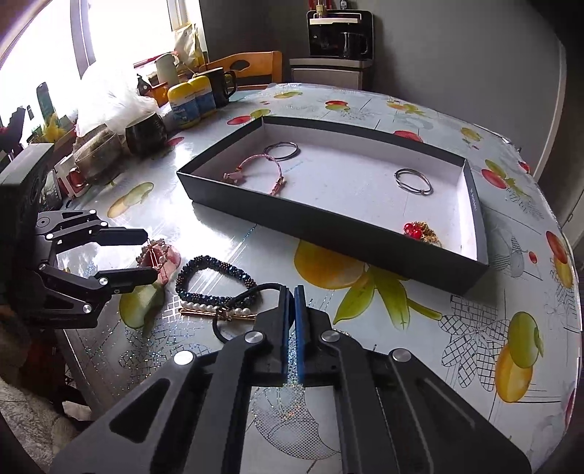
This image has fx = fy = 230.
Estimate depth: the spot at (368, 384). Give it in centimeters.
5.3
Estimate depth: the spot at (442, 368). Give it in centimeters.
10.5
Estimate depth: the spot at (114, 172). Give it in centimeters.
32.4
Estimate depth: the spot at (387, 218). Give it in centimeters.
19.3
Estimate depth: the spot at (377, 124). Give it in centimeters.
35.3
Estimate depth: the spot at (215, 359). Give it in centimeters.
7.0
